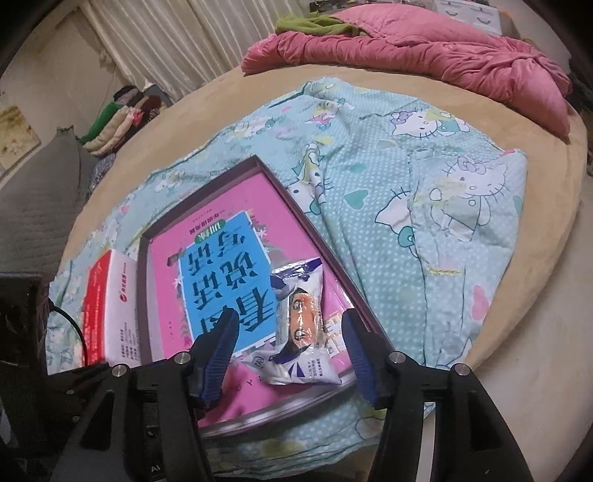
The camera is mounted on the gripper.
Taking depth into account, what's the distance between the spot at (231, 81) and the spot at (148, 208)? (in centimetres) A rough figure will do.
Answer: About 94 centimetres.
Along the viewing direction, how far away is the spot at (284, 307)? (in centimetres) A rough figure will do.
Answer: Estimated at 18 centimetres.
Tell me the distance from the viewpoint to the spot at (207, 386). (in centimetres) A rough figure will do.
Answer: 7 centimetres, roughly.
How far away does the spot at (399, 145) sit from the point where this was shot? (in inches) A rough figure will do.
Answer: Around 10 inches.
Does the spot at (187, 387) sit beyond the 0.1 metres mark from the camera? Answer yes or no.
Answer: No
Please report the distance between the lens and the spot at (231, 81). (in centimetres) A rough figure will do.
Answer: The camera is 92 centimetres from the spot at (231, 81).
